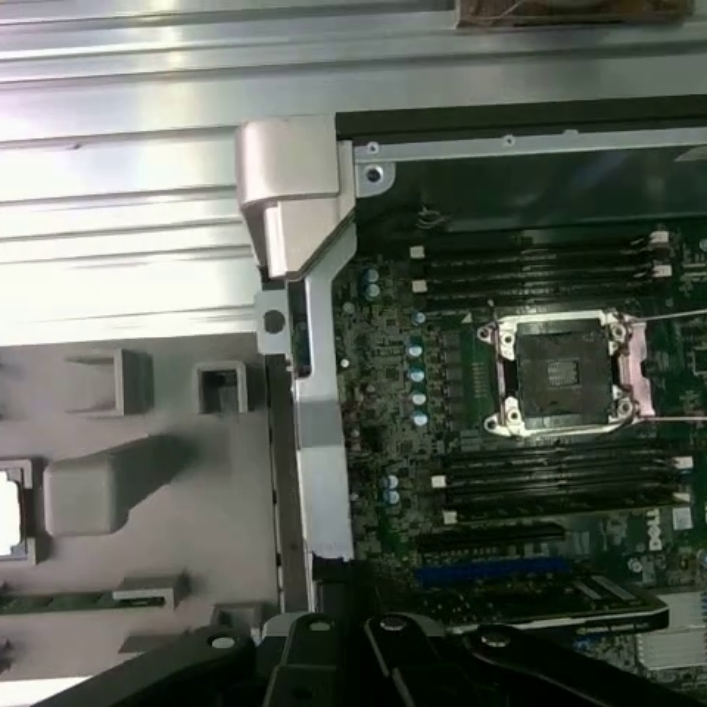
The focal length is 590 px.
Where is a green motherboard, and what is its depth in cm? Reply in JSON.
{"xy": [622, 507], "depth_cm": 34.7}
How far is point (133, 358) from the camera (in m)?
0.347
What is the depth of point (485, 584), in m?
0.331
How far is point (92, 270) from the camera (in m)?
0.375
